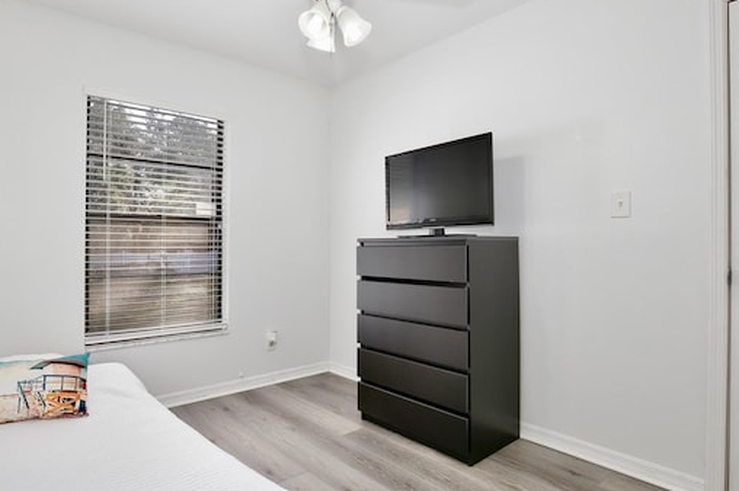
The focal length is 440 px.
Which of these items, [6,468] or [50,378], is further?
[50,378]

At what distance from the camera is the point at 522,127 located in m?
2.62

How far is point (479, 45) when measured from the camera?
2.81 metres

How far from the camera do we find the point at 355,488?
200 centimetres

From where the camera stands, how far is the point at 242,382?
3255 millimetres

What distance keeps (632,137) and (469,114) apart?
0.96 m

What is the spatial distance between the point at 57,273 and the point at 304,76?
2.33 metres

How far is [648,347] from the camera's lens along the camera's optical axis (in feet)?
7.20

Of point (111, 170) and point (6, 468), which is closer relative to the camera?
point (6, 468)

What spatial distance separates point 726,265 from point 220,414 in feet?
9.05

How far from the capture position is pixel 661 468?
215cm

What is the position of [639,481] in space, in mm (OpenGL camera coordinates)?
(1229, -1084, -2173)

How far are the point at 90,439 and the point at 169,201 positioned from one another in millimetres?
1772

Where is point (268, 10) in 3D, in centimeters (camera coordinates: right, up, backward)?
(-60, 139, -253)

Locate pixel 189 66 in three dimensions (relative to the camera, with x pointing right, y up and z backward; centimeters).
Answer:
(-127, 127, -297)

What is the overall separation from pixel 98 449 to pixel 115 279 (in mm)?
1534

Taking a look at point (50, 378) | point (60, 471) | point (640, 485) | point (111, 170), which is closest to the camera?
point (60, 471)

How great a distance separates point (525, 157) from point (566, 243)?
0.54 meters

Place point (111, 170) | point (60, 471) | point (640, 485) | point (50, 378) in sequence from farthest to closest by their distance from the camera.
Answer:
1. point (111, 170)
2. point (640, 485)
3. point (50, 378)
4. point (60, 471)

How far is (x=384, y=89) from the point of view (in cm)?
342

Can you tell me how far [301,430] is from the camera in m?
2.59

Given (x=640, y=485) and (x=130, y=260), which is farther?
(x=130, y=260)

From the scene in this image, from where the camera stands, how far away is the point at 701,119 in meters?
2.03
